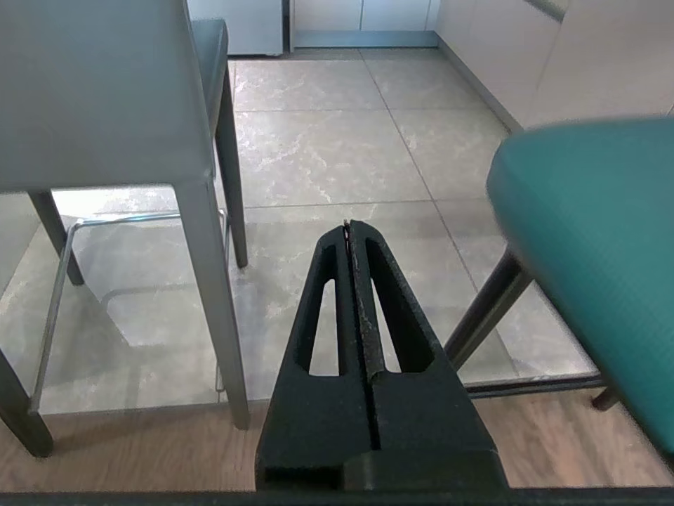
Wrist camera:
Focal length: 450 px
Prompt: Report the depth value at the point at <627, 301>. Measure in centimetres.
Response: 28.7

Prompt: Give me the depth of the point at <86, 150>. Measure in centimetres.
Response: 41.1

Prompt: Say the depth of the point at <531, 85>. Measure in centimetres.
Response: 144.4

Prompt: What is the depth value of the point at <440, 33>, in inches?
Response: 83.4

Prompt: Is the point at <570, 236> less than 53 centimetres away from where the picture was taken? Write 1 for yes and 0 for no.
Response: 1

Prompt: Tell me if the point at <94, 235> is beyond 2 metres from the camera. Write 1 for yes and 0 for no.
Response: 0

